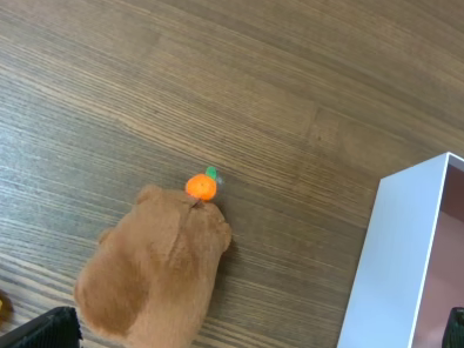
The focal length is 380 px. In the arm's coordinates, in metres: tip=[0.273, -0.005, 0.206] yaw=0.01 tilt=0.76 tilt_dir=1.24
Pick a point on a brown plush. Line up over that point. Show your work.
Brown plush: pixel (152, 274)
Going straight down, the gripper lands at: (187, 303)
Error right in the picture: about -0.022 m
Error up in the picture: about 0.017 m
Picture right, in the arm's axes = (cos(yaw), sin(yaw)) = (cos(0.01), sin(0.01)) = (1.000, 0.010)
Picture up, in the arm's axes = (-sin(yaw), cos(yaw)) = (-0.010, 1.000)
Move = error right * picture right + error up * picture up = -0.022 * (1.000, 0.010) + 0.017 * (-0.010, 1.000) = (-0.022, 0.017) m
Target = tip + move = (0.273, -0.005) + (-0.022, 0.017) = (0.251, 0.012) m
Length of the move = sqrt((-0.022)^2 + 0.017^2) = 0.028 m
Already lined up (within 0.02 m)? 0.028 >= 0.02, so no
